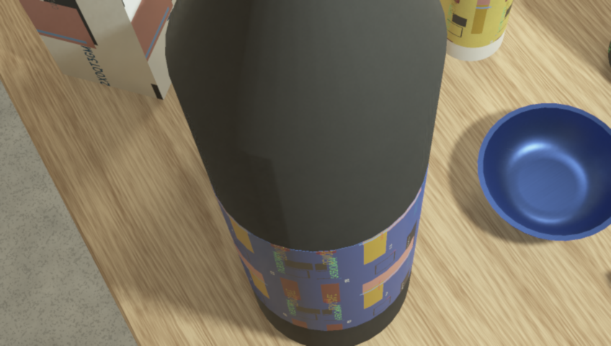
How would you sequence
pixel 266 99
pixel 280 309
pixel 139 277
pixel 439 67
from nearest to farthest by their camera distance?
pixel 266 99 → pixel 439 67 → pixel 280 309 → pixel 139 277

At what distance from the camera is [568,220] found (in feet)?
1.566

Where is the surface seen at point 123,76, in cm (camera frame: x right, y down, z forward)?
(-11.0, -5.8, 51.9)

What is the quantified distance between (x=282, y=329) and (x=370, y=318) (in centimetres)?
5.5

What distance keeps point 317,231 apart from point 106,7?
21.2cm

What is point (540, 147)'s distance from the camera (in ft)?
1.631

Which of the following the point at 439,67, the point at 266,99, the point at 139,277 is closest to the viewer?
the point at 266,99

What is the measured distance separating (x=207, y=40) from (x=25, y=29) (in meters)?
0.360

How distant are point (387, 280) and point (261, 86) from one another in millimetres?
170

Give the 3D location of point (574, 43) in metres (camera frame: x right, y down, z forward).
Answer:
(0.166, -0.080, 0.531)

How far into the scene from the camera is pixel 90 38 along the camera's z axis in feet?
1.599

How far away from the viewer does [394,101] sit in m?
0.247

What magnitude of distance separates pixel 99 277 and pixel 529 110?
108.2 cm

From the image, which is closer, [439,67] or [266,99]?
[266,99]

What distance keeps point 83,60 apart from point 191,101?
0.925 ft

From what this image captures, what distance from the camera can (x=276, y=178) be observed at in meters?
0.263

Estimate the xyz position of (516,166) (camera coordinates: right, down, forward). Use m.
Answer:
(0.121, -0.004, 0.494)

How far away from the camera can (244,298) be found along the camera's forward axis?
47.5cm

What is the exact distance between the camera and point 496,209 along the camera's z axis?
0.462 metres

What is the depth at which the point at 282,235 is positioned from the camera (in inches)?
12.18

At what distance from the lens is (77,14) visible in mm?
466

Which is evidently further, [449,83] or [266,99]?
[449,83]
